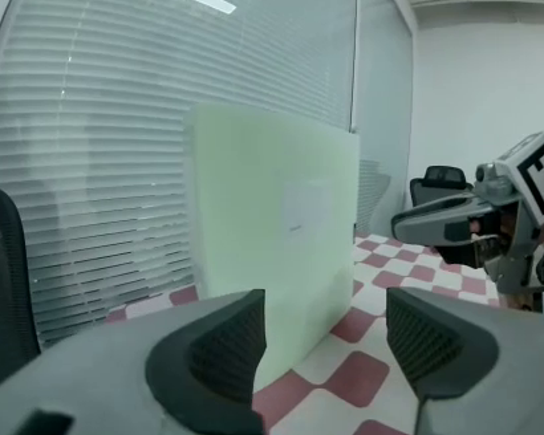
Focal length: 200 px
Is the separation between the box at [279, 244] and the camera under 0.089 m?

no

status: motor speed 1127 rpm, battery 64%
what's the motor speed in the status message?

the motor speed is 1127 rpm.

Q: distance between the box at [279, 244] and the surface at [313, 257], in metres? Reply in plain English.

That's roughly 0.065 m.

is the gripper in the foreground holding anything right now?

no, its jaws are open and there's nothing gripped between them.

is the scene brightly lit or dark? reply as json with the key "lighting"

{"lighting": "bright"}

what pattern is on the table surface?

it has a checkered pattern in dull red and white.

